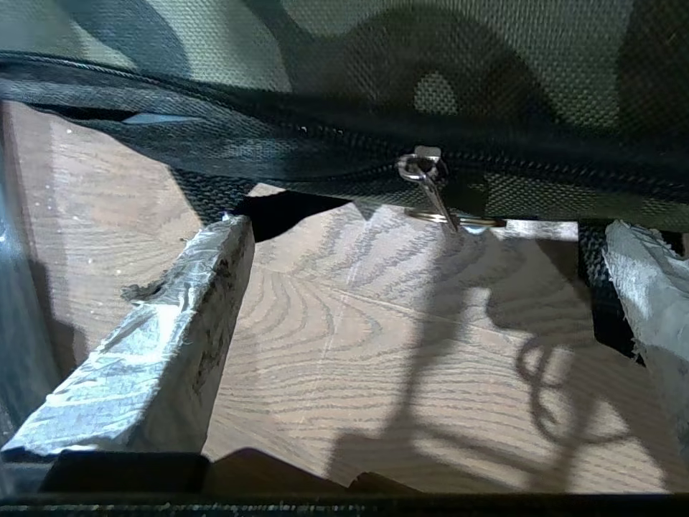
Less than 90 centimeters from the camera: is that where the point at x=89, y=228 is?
Yep.
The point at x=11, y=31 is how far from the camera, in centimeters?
14.1 centimeters.
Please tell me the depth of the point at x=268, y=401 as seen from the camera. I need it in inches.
14.6 inches.
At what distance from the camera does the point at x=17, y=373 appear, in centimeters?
47.1 centimeters.
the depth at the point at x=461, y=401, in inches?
11.4 inches.
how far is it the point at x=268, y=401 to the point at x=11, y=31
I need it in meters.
0.291 meters.
